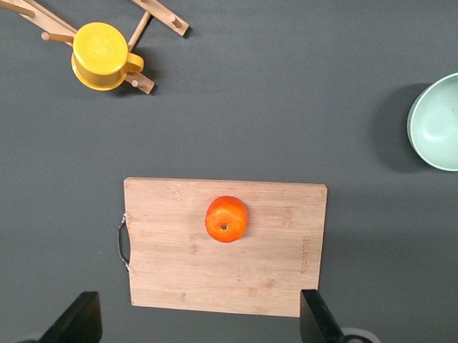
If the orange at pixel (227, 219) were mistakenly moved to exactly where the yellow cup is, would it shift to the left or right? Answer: Left.
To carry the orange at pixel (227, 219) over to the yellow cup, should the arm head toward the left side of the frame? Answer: Yes.
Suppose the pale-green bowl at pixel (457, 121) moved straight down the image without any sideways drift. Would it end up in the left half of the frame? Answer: No.
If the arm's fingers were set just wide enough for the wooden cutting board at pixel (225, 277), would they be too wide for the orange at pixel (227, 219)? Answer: Yes.
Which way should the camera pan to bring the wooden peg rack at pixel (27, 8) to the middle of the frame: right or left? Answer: Left.
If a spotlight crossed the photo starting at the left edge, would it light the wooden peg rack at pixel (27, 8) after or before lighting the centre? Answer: Before.
